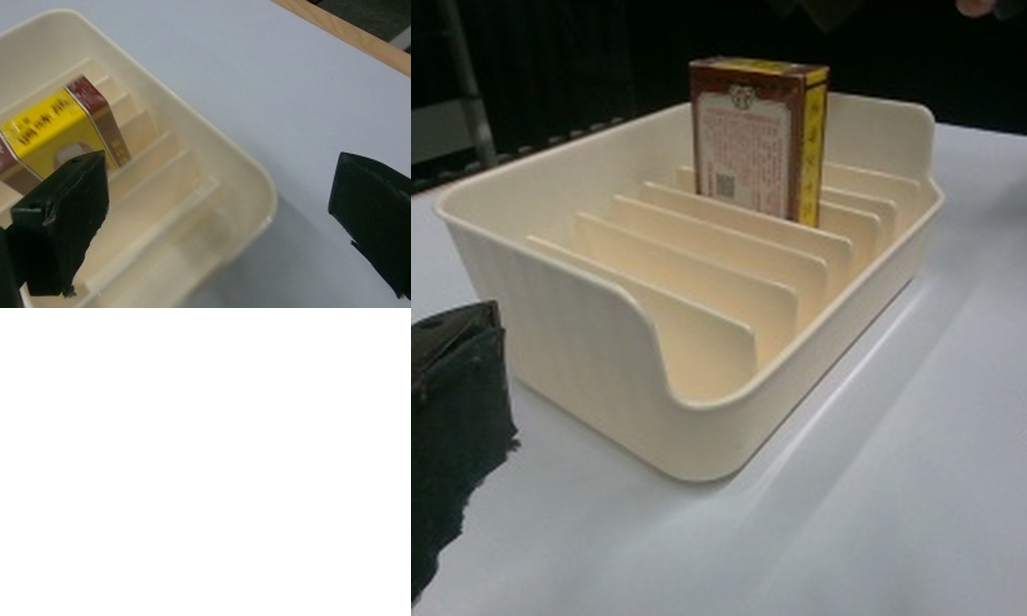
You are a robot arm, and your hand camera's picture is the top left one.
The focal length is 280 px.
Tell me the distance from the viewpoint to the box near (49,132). Approximately 0.121 m
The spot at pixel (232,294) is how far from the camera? Approximately 0.206 m
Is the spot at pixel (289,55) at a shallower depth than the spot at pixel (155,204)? No
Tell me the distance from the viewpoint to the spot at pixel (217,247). Approximately 0.221 m
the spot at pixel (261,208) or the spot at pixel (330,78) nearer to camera The spot at pixel (261,208)
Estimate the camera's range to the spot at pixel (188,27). Approximately 0.351 m
